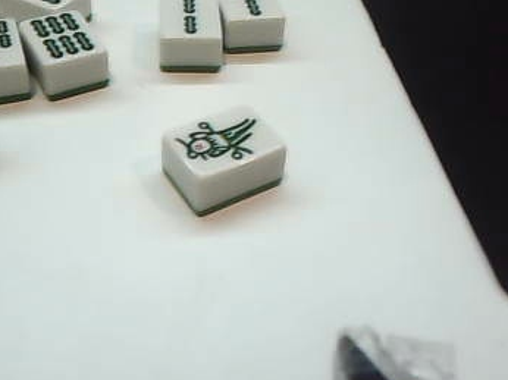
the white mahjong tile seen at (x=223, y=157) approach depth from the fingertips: 15.7cm
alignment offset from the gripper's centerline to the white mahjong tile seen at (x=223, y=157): right 1.9cm and down 7.3cm
